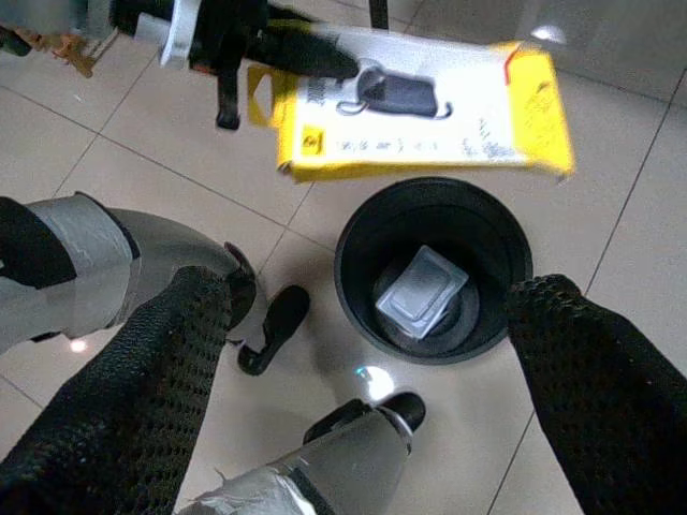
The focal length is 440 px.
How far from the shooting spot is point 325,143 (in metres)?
0.274

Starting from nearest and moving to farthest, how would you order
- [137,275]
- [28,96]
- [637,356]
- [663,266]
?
[637,356], [137,275], [663,266], [28,96]

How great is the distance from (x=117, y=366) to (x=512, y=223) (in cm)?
55.1

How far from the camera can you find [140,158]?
0.933 metres

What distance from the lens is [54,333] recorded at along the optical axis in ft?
0.884

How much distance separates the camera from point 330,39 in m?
0.271

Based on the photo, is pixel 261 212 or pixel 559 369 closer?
pixel 559 369

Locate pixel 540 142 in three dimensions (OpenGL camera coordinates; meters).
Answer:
(0.138, 0.077, -0.301)

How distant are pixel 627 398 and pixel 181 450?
0.236ft

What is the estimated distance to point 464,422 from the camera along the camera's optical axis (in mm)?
684

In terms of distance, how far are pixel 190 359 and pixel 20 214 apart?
0.729 feet

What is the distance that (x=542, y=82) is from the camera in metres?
0.312

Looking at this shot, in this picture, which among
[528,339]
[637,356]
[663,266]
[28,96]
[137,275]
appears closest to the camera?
[637,356]

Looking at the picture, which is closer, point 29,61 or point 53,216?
point 53,216

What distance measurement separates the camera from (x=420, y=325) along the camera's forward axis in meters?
0.705

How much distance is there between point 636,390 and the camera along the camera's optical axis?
0.063m

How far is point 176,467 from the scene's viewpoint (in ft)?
0.234

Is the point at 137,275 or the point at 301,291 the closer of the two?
the point at 137,275

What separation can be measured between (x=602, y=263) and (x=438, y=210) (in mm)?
319

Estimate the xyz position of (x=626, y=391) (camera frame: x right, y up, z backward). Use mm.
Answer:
(42, -21, -64)

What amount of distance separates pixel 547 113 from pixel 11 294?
0.354m

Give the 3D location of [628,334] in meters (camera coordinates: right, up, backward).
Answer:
(0.046, -0.013, -0.069)

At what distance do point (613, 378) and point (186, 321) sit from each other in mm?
71
